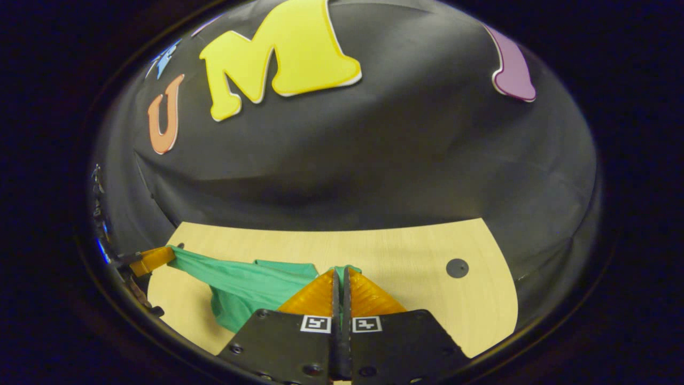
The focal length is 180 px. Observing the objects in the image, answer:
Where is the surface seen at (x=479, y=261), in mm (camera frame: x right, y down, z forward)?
(309, 166, 266)

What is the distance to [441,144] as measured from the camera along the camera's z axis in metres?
0.25

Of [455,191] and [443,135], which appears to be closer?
[443,135]

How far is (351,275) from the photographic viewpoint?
0.413 ft

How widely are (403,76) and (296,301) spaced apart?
0.31 metres

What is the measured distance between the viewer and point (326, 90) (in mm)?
214

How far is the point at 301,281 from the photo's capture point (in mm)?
284

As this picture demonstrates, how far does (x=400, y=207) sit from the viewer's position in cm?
36.5

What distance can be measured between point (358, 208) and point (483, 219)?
0.36 meters

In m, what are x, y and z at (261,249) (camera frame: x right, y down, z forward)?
(-0.210, 0.154, 0.383)

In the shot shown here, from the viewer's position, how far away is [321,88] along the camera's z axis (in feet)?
0.69

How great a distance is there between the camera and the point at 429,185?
31.5cm

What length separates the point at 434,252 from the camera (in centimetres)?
32.1

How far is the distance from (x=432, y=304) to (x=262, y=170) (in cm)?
46.3

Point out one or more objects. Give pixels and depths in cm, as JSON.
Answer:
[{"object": "shirt", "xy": [246, 286], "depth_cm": 27.5}]

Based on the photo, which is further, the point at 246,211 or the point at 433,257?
the point at 246,211

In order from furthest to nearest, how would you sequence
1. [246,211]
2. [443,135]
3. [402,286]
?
[246,211], [402,286], [443,135]

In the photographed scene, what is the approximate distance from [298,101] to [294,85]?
0.108 feet
